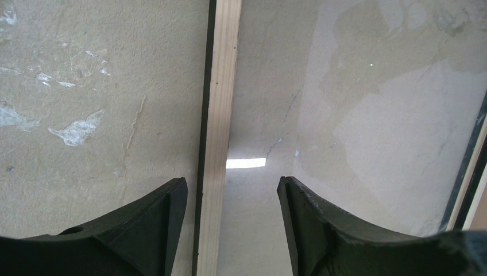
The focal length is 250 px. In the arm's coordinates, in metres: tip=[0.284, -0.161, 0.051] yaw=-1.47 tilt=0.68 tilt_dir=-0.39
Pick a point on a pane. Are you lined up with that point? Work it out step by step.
Pane: at (360, 81)
Spot straight below the gripper: (220, 164)
Gap right in the picture ≈ 0.125 m
Gap up in the picture ≈ 0.058 m
Picture right, in the arm's axes = (cos(yaw), sin(yaw)) = (cos(-1.47), sin(-1.47)) = (0.101, -0.995)
Picture up, in the arm's axes = (-sin(yaw), cos(yaw)) = (0.995, 0.101)
Move = gap right * picture right + gap up * picture up = 0.125 * (0.101, -0.995) + 0.058 * (0.995, 0.101) = (0.070, -0.119) m
New position = tip + move = (0.284, -0.161) + (0.070, -0.119) = (0.354, -0.280) m
Length of the move = sqrt(0.070^2 + (-0.119)^2) = 0.138 m
Lined up (within 0.02 m)? 0.138 >= 0.02, so no
